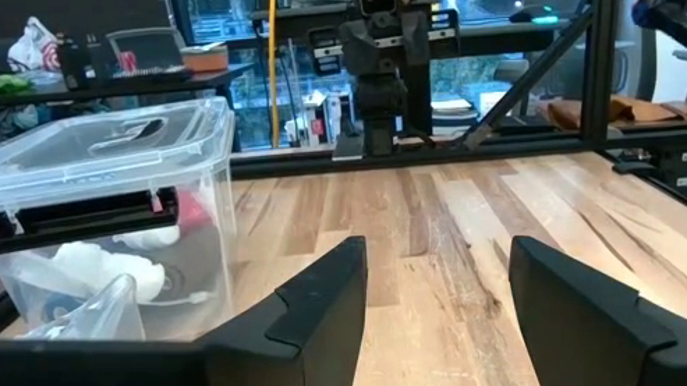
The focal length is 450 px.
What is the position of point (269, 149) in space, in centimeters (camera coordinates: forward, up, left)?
(93.8, 8.8, 14.8)

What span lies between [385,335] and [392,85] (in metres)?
0.42

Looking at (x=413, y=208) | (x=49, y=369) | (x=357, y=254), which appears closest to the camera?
(x=49, y=369)

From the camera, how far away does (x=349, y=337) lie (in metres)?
0.09

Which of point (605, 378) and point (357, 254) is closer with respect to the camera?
point (605, 378)

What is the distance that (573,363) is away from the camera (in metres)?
0.07

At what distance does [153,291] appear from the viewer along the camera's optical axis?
0.42m

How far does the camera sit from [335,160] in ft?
2.63

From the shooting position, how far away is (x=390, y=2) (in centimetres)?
54.7

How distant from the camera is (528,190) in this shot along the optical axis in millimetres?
653

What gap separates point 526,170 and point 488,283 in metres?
0.35

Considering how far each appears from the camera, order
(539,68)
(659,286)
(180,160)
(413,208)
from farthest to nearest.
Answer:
(539,68), (413,208), (659,286), (180,160)

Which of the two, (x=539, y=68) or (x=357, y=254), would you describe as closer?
(x=357, y=254)

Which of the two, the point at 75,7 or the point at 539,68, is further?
the point at 75,7

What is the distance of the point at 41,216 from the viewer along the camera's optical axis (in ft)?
1.11

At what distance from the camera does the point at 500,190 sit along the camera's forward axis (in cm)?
66.3

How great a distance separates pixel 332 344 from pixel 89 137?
18.81 inches

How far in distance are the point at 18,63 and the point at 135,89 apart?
1.00 metres

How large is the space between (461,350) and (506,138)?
1.887ft

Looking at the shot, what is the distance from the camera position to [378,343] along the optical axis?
0.39 meters

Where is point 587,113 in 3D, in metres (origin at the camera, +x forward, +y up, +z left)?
(0.788, 0.146, -0.450)

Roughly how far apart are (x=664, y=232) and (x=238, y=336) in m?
0.59

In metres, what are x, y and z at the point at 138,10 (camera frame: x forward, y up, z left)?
(3.321, 1.307, 1.456)
